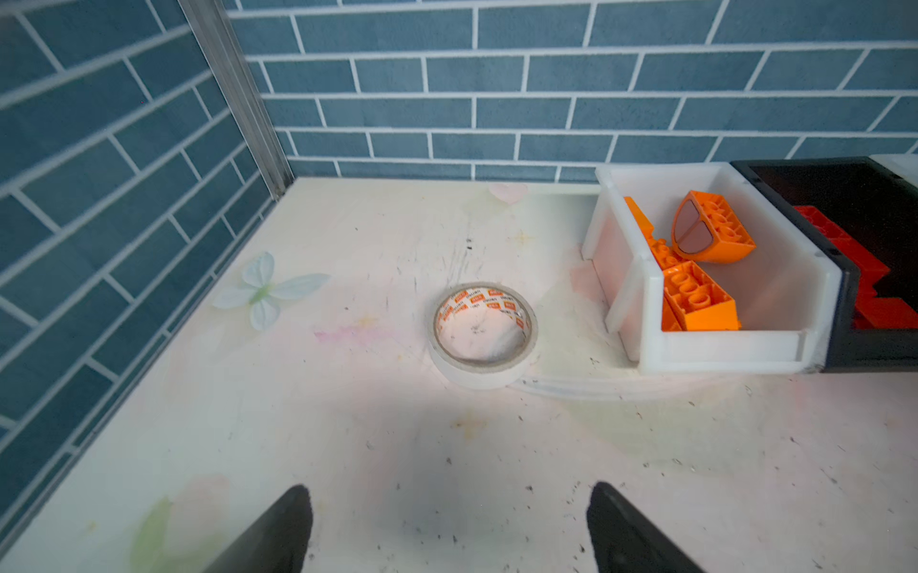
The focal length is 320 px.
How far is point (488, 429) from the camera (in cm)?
24.0
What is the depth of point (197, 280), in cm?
41.1
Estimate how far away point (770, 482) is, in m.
0.211
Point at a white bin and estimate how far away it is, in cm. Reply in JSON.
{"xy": [782, 283], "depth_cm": 24.1}
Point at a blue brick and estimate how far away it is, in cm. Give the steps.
Position in the image: (454, 74)
Endpoints: (428, 74), (521, 73)
Apparent span = √((521 - 428)² + (74 - 73)²) = 93 px
Actual span ≈ 11.7 cm
Depth = focal length × actual span / apparent span = 320 × 11.7 / 93 = 40.3 cm
